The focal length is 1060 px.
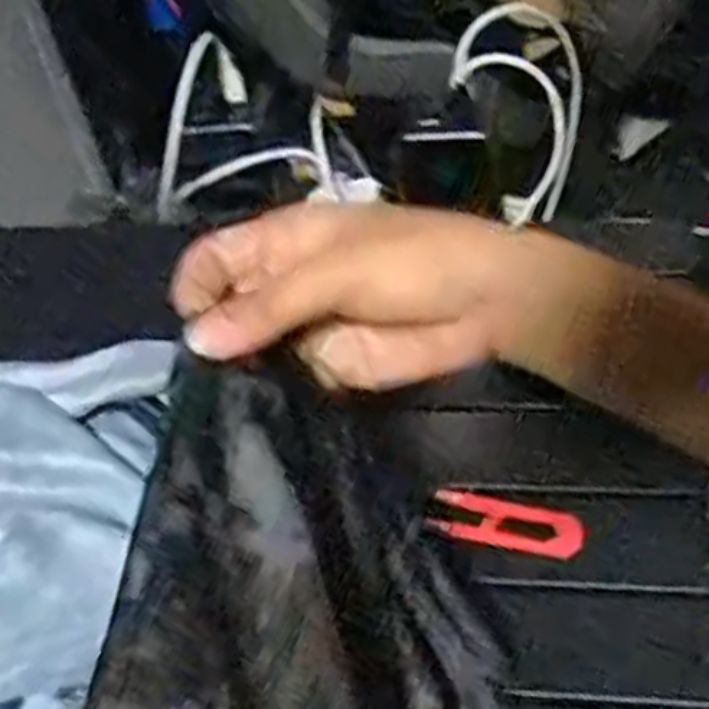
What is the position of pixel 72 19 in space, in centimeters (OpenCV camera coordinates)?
(-33.3, -39.8, 130.2)

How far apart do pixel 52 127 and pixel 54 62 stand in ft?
0.268

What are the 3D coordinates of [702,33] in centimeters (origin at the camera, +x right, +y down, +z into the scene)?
(41.9, -38.7, 125.2)

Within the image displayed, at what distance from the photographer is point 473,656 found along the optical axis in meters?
0.442

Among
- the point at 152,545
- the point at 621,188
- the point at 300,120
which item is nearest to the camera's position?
the point at 152,545

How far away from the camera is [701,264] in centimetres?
118.1

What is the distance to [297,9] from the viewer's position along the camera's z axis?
46.67 inches

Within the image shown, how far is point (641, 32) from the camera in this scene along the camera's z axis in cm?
127.7

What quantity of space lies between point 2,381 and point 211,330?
329 mm

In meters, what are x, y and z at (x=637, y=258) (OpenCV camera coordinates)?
(0.329, -0.112, 1.209)

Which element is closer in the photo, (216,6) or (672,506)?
(672,506)

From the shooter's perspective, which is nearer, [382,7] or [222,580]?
[222,580]

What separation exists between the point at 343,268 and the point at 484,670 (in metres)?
0.189

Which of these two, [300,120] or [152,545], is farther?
[300,120]

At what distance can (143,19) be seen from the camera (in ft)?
4.216

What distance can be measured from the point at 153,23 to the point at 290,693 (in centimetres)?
111.6

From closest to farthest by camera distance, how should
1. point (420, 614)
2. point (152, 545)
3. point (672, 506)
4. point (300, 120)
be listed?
point (152, 545) < point (420, 614) < point (672, 506) < point (300, 120)

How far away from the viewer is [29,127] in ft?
4.216

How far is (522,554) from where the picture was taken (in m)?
0.513

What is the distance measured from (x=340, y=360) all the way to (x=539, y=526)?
17.6cm

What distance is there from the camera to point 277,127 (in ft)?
4.275

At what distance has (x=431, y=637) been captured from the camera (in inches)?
17.05

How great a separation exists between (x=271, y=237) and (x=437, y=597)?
0.163 metres
